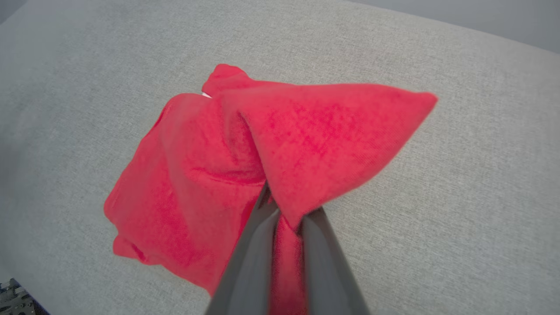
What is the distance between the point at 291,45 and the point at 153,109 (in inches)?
6.90

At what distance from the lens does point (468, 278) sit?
0.156 metres

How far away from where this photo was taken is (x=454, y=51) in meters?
0.239

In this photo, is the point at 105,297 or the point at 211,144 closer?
the point at 211,144

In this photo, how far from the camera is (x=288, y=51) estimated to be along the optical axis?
0.824ft

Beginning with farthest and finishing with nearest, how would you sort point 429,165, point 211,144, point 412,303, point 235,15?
1. point 235,15
2. point 429,165
3. point 412,303
4. point 211,144

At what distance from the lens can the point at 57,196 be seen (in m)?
0.224

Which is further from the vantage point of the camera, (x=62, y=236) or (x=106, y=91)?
(x=106, y=91)

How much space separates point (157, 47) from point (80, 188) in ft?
0.630

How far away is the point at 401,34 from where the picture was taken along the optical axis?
0.255 meters

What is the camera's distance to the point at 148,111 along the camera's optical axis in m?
0.238

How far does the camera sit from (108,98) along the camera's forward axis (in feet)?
0.832

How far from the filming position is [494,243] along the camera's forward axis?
0.532 ft

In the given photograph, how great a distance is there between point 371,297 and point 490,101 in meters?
0.224

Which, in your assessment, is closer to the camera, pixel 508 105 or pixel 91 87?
pixel 508 105

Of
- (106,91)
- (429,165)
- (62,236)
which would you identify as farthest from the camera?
(106,91)

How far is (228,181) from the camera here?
0.375 feet

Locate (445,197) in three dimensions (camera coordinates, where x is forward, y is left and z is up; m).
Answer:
(0.177, -0.141, -0.035)

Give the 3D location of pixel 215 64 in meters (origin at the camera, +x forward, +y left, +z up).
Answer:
(0.253, 0.075, 0.109)

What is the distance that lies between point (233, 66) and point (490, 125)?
0.264m

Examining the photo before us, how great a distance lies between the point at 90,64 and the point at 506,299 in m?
0.502

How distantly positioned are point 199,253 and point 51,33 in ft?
1.506

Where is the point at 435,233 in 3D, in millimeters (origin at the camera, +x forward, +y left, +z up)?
(169, -126, -62)
